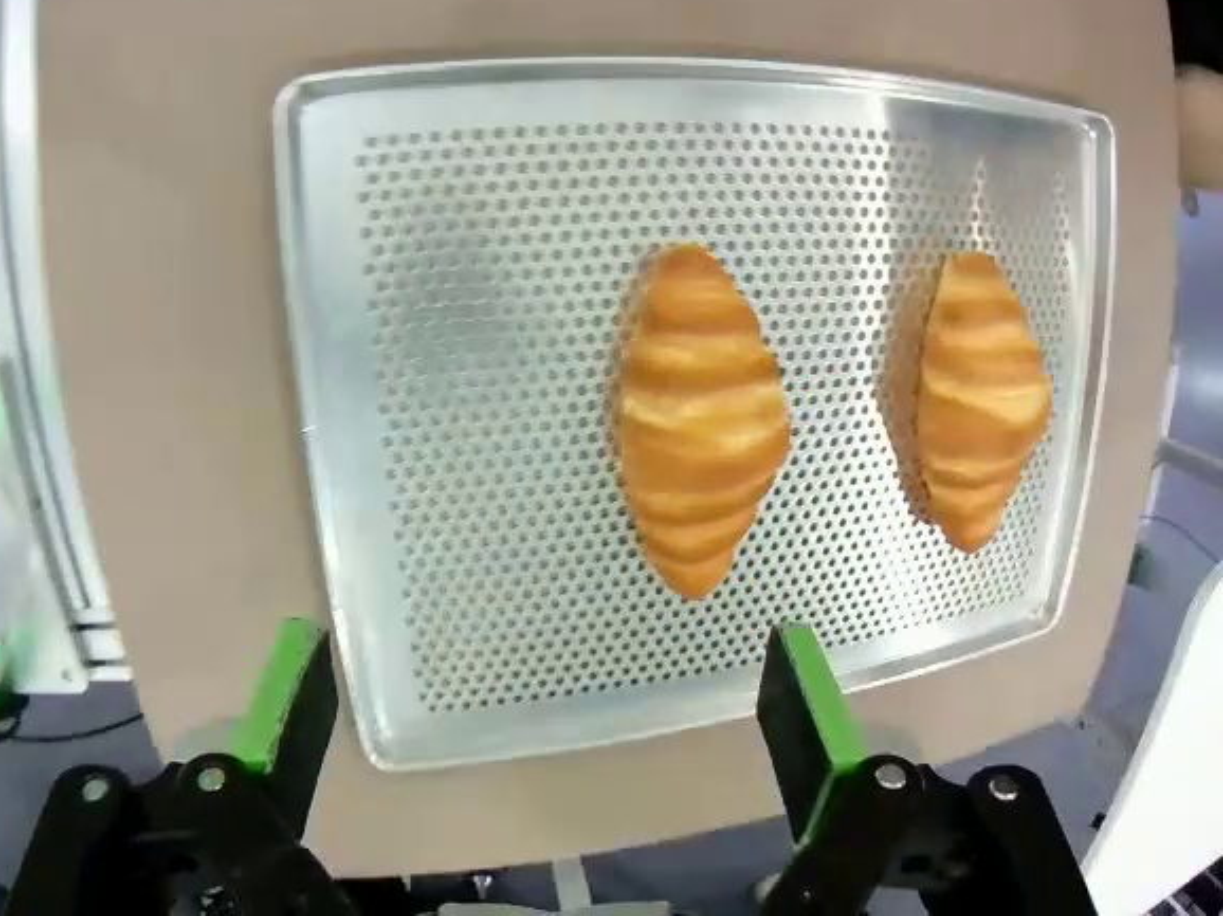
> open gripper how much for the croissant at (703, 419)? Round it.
Approximately 7 cm.
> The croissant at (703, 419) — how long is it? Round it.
Approximately 14 cm.
